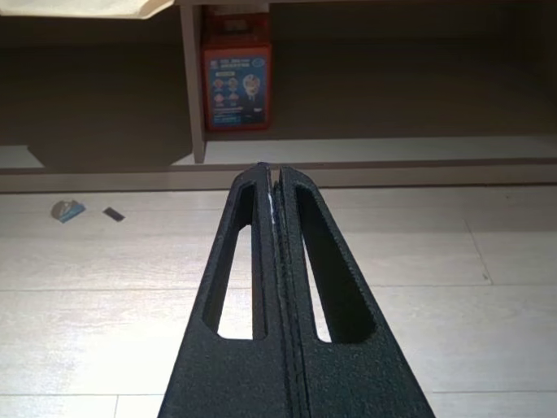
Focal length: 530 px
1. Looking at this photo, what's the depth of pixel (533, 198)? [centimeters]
Approximately 112.6 cm.
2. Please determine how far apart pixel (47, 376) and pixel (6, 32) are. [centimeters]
About 95.4 cm apart.
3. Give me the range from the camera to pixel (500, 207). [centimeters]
Estimated at 110.3 cm.
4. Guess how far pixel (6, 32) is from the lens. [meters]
Approximately 1.311 m.
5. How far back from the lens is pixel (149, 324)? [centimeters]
I'd estimate 87.5 cm.
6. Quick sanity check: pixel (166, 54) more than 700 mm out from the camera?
Yes.
